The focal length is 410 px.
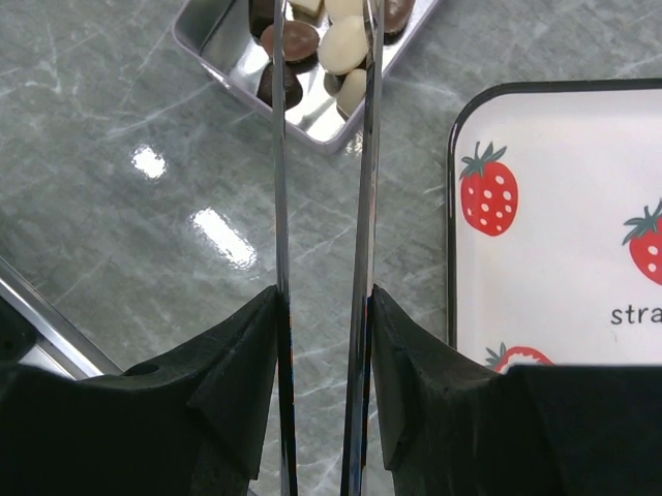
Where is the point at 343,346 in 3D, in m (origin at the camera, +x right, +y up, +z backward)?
(0.004, -0.074, -0.298)

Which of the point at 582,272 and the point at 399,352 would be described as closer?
the point at 399,352

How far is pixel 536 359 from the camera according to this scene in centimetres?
29.5

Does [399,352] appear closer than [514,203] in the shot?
Yes

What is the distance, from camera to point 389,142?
283mm

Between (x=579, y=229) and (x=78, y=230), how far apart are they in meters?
0.358

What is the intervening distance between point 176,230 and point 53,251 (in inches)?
3.61

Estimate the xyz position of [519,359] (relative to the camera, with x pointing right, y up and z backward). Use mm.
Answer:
(132, -83, -295)

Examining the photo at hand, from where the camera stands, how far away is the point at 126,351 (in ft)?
0.979

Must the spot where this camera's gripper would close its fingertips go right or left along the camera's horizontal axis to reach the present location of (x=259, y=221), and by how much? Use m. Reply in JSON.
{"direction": "left", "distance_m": 0.051}

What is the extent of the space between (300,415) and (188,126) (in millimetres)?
225

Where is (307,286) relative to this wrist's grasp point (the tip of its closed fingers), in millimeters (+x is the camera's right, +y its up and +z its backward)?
(-17, -11, -144)

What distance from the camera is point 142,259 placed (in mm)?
291

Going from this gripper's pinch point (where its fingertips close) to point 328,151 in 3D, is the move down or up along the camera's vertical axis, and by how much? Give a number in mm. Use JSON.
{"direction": "up", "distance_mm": 82}

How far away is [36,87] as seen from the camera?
0.916ft

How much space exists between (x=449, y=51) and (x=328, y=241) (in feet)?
0.509

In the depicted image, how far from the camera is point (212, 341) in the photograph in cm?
9.3

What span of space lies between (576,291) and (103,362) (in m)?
0.349

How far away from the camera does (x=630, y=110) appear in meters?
0.275

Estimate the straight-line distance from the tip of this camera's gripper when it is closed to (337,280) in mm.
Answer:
144

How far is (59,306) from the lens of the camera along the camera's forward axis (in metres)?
0.295

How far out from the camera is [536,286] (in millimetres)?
290

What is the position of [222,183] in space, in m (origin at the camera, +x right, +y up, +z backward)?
(-0.081, 0.044, -0.286)

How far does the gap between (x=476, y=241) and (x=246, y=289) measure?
167 millimetres

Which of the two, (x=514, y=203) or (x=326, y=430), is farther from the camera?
(x=326, y=430)
